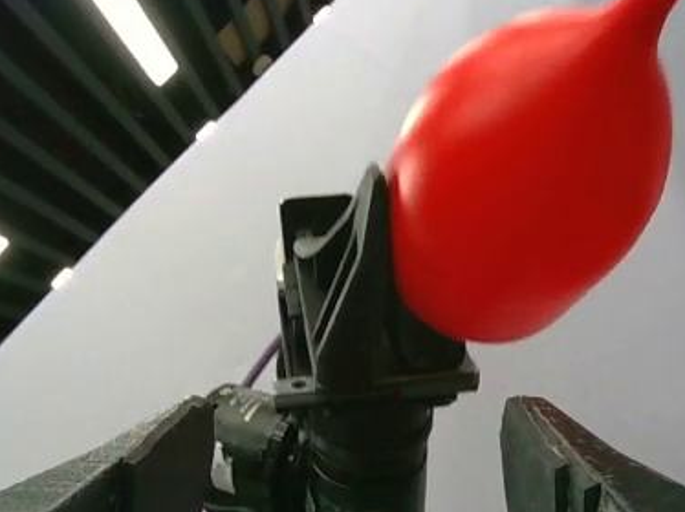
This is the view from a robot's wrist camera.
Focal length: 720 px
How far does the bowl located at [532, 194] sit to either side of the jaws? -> The side offset from the fingertips to the bowl located at [532, 194] works out to 1.7 inches right.
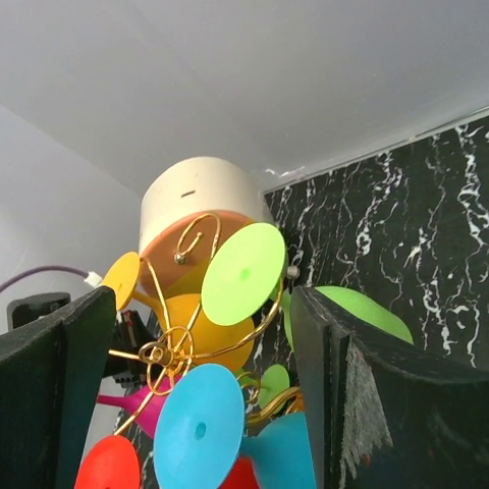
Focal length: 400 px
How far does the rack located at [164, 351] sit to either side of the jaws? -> The side offset from the fingertips to the rack located at [164, 351] works out to 1.5 inches left.
